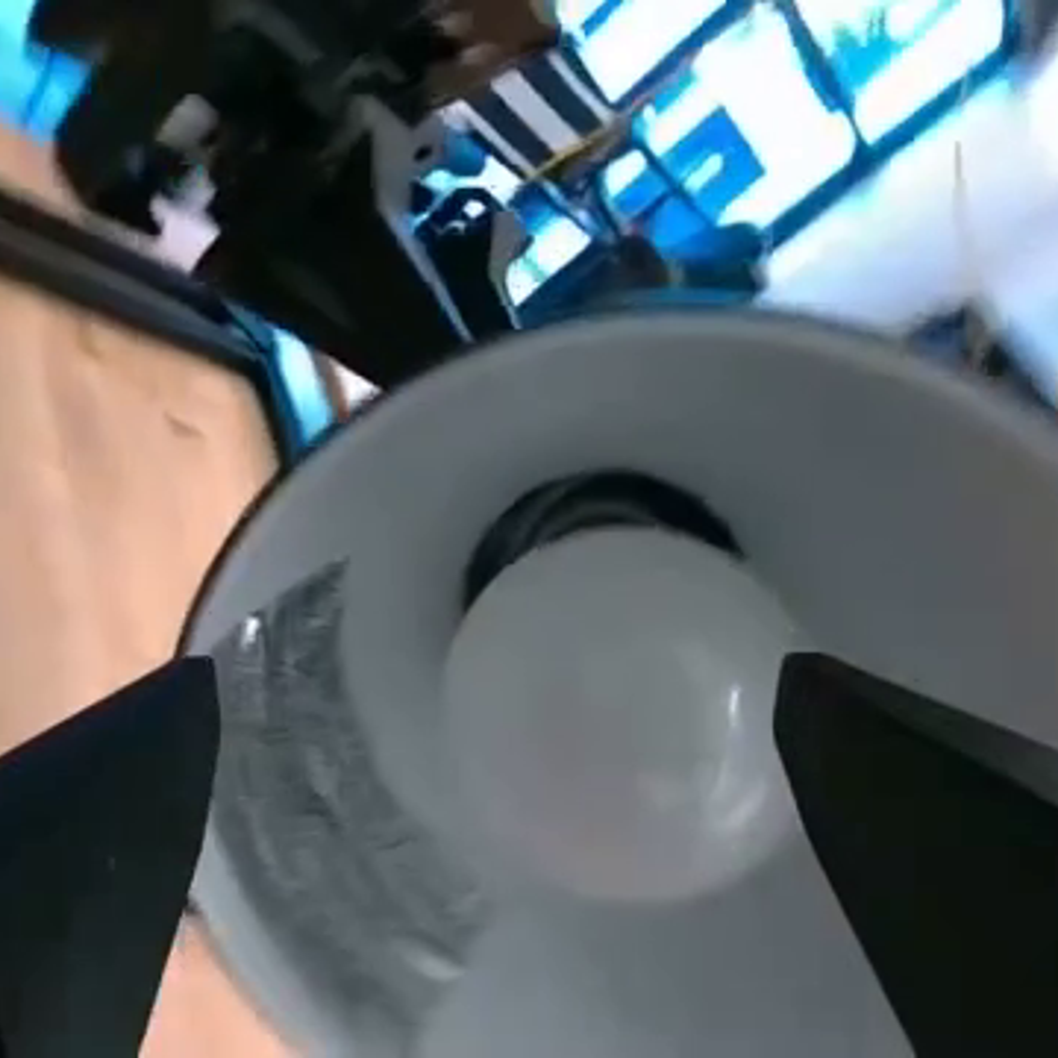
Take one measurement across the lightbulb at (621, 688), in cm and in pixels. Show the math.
True size ≈ 6.7 cm
Edge pixels: (621, 530), (621, 900)
Apparent size = 900 - 530 = 370 px
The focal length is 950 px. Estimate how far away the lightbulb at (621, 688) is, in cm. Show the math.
Depth = focal length × true size / apparent size = 950 × 6.7 / 370 = 17.2 cm
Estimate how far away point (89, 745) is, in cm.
8.0
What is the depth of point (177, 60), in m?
0.184
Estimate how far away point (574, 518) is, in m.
0.176
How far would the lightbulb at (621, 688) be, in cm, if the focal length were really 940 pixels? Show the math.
Depth = focal length × true size / apparent size = 940 × 6.7 / 370 = 17.0 cm
